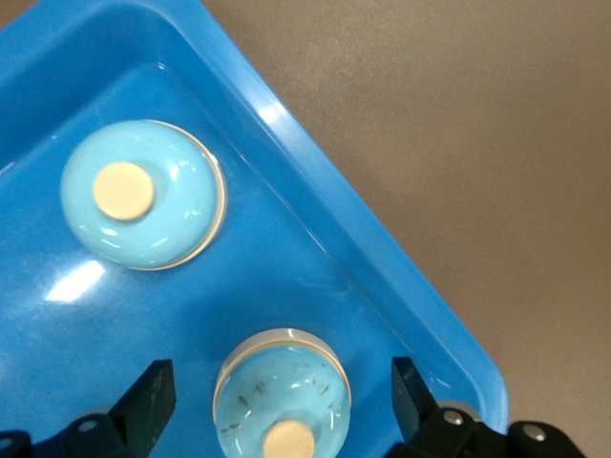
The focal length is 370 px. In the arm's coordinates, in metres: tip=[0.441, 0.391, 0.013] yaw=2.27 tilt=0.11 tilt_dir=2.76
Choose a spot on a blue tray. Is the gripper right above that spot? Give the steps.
Blue tray: at (300, 257)
Spot straight below the gripper: (283, 364)
Offset right in the image ~ 0.009 m
Offset up in the image ~ 0.046 m
Image right, in the arm's axes = (cos(yaw), sin(yaw)) = (cos(2.27), sin(2.27)) = (-0.644, 0.765)
Image up, in the arm's axes = (-sin(yaw), cos(yaw)) = (-0.765, -0.644)
Move = offset right * image right + offset up * image up = 0.009 * (-0.644, 0.765) + 0.046 * (-0.765, -0.644) = (-0.041, -0.023) m
Goal = tip + move = (0.441, 0.391) + (-0.041, -0.023) = (0.400, 0.368) m
Length of the move = sqrt((-0.041)**2 + (-0.023)**2) = 0.047 m
Lined up (within 0.02 m)? 0.047 >= 0.02, so no
